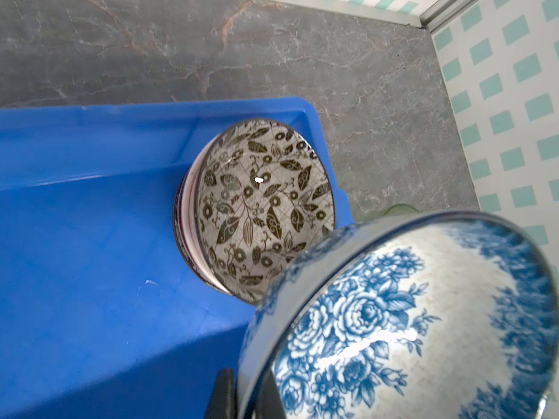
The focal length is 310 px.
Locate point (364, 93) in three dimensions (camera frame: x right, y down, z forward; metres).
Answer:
(0.117, -0.155, 0.457)

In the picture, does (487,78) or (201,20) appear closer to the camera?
(201,20)

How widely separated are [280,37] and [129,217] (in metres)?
0.29

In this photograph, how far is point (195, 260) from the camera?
199mm

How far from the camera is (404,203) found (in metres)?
0.46

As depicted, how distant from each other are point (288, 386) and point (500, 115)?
602 millimetres

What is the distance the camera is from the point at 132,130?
0.19 m

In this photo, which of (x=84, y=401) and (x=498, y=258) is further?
(x=84, y=401)

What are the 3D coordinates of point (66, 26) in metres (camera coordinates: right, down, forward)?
(-0.197, -0.158, 0.262)

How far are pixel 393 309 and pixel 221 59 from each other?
0.30m

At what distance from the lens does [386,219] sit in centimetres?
9.0

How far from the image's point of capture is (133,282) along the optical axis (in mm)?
248

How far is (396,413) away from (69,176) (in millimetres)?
263

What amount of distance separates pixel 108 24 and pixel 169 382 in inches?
12.48

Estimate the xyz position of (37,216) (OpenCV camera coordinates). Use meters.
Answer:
(-0.191, 0.005, 0.219)

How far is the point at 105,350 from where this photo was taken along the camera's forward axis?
22.8cm

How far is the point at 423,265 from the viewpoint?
13.3 centimetres

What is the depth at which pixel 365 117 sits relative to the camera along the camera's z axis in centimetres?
44.7

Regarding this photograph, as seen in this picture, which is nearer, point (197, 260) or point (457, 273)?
point (457, 273)

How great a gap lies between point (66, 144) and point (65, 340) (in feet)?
0.46

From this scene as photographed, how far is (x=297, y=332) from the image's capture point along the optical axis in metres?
0.13

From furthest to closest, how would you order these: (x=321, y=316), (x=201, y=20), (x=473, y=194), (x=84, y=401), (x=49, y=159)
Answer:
1. (x=473, y=194)
2. (x=201, y=20)
3. (x=84, y=401)
4. (x=49, y=159)
5. (x=321, y=316)

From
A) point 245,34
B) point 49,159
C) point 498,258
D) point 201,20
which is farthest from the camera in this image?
point 245,34
